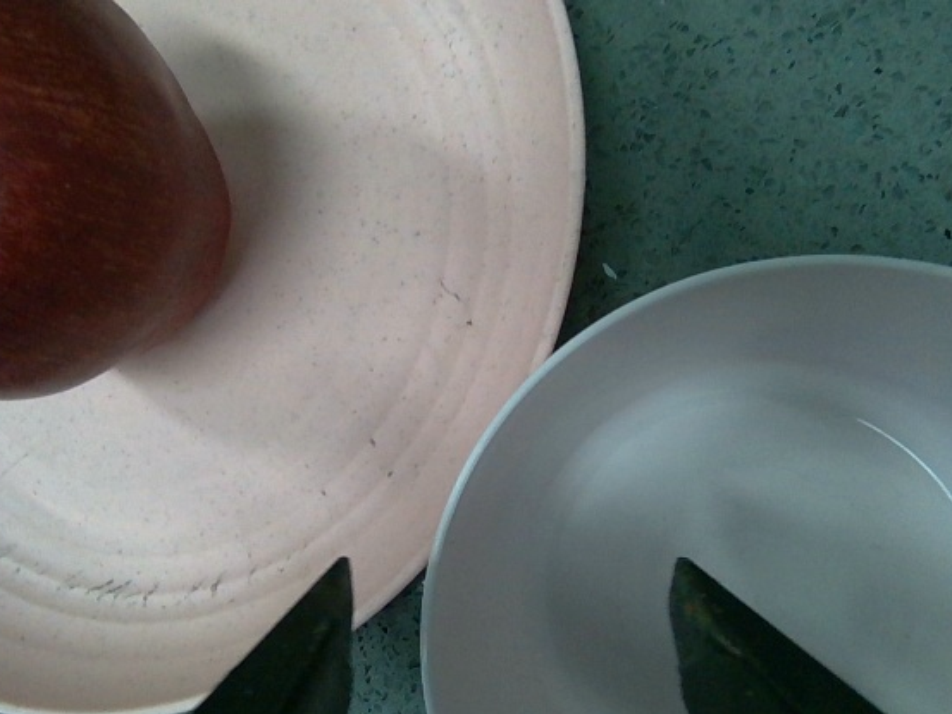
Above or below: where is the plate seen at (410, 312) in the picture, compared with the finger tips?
above
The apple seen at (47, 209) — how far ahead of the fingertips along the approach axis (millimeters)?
34mm
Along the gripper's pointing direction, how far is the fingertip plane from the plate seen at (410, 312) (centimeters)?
7.5cm
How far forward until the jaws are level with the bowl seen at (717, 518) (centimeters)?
3.7cm
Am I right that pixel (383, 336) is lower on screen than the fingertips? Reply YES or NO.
NO
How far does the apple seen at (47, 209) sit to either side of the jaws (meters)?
0.071m left
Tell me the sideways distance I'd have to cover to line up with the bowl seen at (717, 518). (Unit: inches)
1.9in right
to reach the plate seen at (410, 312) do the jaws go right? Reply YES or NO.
NO
